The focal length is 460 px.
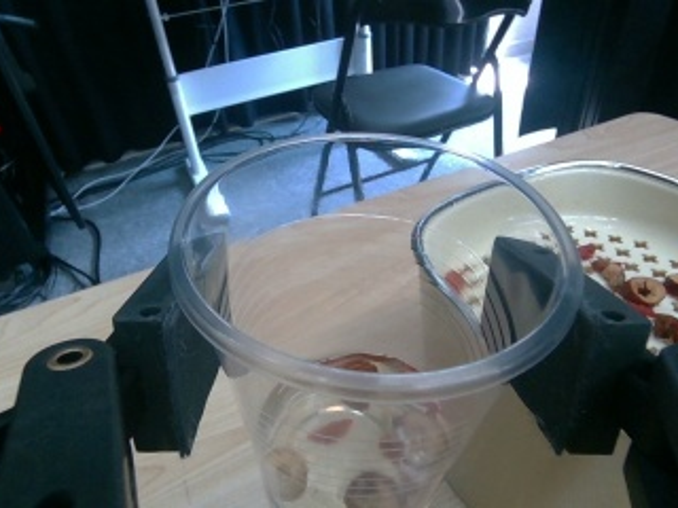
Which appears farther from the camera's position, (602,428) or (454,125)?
(454,125)

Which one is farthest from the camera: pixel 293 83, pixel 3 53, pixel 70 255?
pixel 293 83

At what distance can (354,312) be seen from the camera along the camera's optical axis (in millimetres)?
151

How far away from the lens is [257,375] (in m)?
0.067

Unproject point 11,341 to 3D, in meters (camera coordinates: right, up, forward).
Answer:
(-0.258, -0.069, 0.347)

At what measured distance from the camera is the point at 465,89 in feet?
3.747

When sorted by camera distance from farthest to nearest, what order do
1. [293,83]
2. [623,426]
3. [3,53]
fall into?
[293,83] → [3,53] → [623,426]

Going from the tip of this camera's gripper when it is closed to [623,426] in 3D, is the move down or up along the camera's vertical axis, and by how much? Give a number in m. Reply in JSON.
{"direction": "down", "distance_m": 0.020}

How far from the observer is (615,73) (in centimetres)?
132.5

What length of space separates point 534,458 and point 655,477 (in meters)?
0.149

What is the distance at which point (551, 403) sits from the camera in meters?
0.083

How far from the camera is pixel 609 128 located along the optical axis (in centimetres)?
56.5

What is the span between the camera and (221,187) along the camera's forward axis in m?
0.098

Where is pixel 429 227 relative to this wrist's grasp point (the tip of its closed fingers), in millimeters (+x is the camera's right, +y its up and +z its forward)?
(20, 15, 12)

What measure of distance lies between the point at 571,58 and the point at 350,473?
1.545m

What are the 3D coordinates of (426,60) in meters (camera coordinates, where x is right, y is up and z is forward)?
(0.422, 0.938, 2.244)

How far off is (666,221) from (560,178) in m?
0.052

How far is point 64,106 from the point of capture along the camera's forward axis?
1.703 m

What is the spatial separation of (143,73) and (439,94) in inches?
48.78

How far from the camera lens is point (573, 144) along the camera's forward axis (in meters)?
0.538

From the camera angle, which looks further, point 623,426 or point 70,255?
point 70,255

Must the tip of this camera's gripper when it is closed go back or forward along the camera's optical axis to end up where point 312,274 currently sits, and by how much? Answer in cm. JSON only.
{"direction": "forward", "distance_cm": 2.6}

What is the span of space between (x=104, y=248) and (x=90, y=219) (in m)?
0.233

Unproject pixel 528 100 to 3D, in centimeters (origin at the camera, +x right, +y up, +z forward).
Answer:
(58.7, 47.8, 145.6)

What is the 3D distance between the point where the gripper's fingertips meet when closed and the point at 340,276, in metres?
0.030

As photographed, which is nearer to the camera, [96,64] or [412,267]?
[412,267]

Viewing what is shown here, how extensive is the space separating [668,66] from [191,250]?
1641mm
